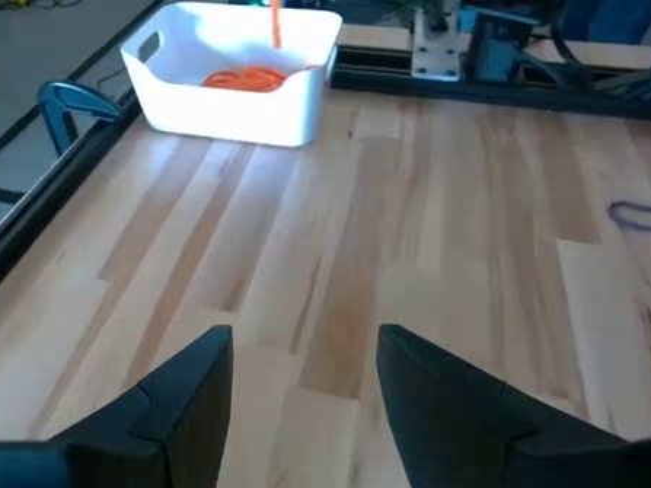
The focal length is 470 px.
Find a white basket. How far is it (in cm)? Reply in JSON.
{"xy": [208, 37], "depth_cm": 53.7}
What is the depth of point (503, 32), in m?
0.47
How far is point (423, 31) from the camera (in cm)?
57.6
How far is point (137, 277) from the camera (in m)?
0.36
